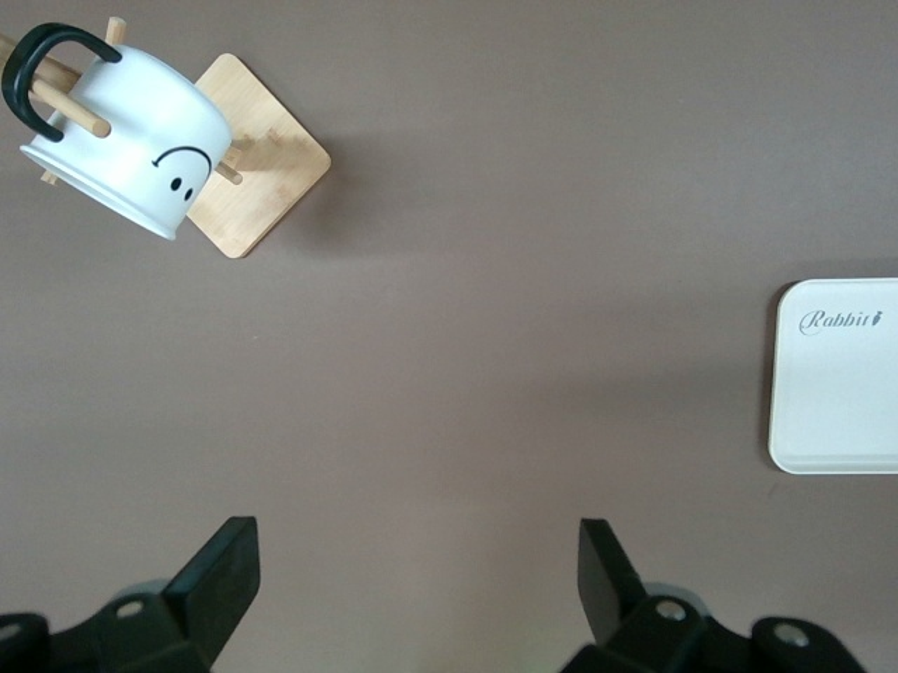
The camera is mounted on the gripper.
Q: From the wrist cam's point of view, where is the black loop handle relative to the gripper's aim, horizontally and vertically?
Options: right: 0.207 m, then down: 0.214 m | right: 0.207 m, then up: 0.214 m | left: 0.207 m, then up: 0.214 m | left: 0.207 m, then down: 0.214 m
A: left: 0.207 m, then up: 0.214 m
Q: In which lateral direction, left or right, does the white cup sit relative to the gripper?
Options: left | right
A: left
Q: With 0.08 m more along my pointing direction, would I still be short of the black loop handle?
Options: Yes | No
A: Yes
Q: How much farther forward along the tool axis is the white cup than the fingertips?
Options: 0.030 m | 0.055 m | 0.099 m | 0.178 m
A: 0.178 m
